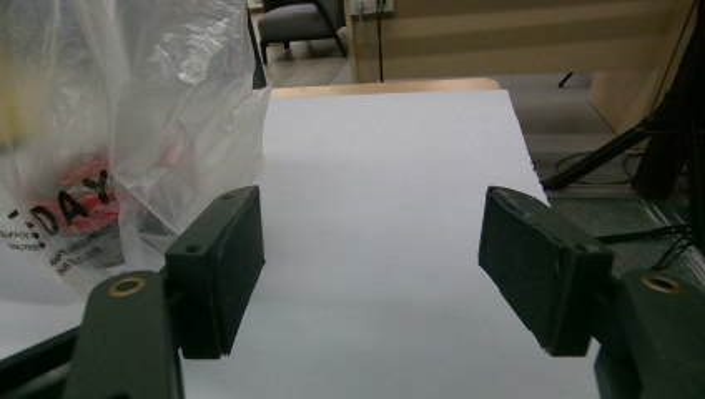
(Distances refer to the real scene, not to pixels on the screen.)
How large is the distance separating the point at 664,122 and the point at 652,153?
0.146 metres

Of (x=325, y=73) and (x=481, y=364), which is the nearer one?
(x=481, y=364)

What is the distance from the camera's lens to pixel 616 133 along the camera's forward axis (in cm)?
163.5

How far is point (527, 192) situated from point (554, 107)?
6.634ft

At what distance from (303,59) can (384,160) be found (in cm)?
320.9

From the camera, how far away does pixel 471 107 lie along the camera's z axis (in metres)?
0.359

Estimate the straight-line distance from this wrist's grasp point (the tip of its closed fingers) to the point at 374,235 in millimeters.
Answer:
109

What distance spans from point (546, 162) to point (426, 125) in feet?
4.626

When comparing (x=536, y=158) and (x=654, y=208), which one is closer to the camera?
(x=654, y=208)

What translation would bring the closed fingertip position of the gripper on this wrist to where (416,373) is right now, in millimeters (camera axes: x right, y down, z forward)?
(18, 65, 35)

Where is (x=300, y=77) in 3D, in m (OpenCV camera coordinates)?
(-0.401, -0.946, 2.805)

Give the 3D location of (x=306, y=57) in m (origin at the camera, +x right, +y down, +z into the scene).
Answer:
(-0.409, -1.288, 3.280)

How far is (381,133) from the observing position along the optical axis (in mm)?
334

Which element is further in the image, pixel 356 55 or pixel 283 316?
pixel 356 55

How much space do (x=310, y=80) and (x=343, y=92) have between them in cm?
233.6

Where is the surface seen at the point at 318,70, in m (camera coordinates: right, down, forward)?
(-0.266, -1.025, 2.884)

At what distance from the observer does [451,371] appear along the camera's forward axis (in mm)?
146

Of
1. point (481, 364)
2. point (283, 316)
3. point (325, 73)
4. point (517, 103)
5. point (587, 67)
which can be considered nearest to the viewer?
point (481, 364)

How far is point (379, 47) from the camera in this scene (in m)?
1.465

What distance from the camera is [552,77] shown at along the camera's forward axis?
2255 mm

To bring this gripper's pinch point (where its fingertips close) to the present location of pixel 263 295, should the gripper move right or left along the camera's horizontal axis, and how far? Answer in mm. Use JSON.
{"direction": "left", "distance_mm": 56}

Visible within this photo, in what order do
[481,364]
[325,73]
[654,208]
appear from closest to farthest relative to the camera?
1. [481,364]
2. [654,208]
3. [325,73]

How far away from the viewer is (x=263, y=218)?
9.73 inches

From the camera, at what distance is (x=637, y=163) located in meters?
1.348

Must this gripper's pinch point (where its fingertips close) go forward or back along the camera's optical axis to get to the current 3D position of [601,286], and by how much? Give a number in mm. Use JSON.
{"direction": "back", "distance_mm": 45}

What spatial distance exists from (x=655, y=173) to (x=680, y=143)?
5.16 inches

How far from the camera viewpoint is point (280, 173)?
29.5 cm
